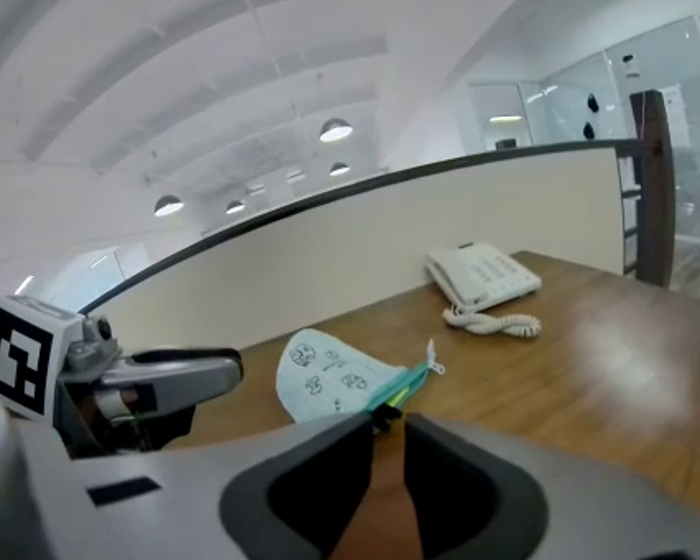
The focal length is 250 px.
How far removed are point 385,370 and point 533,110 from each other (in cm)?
442.2

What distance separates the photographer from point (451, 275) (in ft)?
1.349

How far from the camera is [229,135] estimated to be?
388.8 cm

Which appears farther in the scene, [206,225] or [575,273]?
[206,225]

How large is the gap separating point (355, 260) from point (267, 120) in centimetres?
449.3

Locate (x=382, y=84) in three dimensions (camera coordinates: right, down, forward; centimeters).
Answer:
(41.4, -327.3, 354.0)

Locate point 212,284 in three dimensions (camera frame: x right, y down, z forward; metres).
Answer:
(-0.331, 0.010, 0.576)

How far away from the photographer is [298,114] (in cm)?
385.3

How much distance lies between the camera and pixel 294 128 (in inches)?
168.62

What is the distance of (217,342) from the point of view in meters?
0.610

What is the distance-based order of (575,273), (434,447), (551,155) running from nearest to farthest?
(434,447), (575,273), (551,155)

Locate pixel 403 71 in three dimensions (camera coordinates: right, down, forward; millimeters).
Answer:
(633, -2972, 2884)

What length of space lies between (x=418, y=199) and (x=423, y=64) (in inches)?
125.96

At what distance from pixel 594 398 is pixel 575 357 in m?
0.066

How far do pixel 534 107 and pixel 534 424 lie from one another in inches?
176.53

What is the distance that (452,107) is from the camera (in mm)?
2743

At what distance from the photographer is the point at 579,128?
2209 mm

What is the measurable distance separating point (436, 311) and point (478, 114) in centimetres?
364.1

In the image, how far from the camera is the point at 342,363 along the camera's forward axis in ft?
1.029

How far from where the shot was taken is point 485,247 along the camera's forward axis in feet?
1.644

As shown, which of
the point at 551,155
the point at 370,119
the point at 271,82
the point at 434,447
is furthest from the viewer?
the point at 370,119

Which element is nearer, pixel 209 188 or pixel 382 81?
pixel 382 81

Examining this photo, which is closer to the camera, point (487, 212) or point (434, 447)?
point (434, 447)
